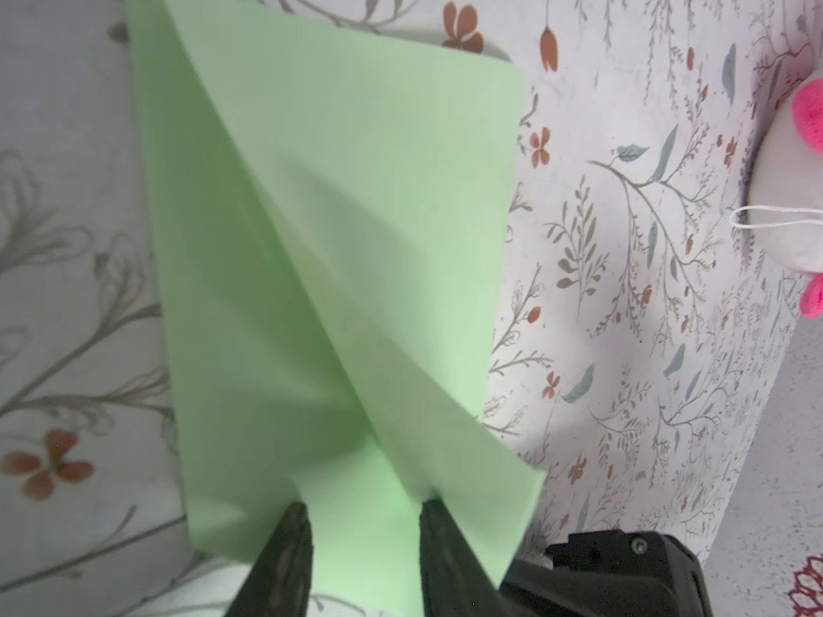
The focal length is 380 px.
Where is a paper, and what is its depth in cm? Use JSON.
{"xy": [331, 144], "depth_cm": 8.1}
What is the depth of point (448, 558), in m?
0.072
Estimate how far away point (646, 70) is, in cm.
15.4
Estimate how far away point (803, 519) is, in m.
0.520
